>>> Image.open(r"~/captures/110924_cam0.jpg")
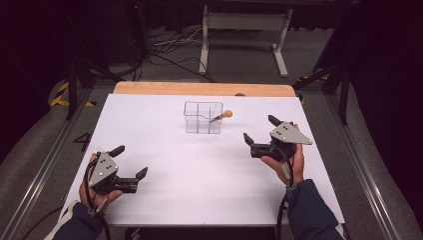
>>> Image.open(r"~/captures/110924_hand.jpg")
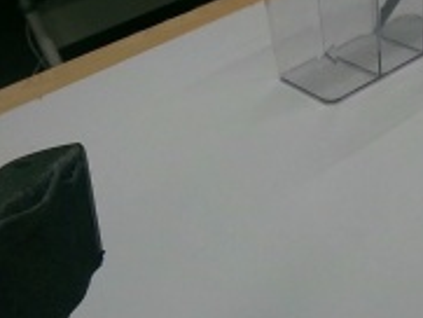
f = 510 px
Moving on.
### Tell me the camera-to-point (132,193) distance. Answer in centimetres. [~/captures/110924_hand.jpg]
29.0 centimetres

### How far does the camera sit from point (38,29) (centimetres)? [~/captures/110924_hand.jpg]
166.3 centimetres

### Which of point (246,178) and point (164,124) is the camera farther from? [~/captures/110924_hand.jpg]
point (164,124)

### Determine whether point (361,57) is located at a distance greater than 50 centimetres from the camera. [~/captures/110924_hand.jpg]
no

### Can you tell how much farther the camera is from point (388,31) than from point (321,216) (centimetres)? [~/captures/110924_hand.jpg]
7.1 centimetres

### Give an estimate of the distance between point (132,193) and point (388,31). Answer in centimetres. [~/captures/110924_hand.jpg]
18.3 centimetres

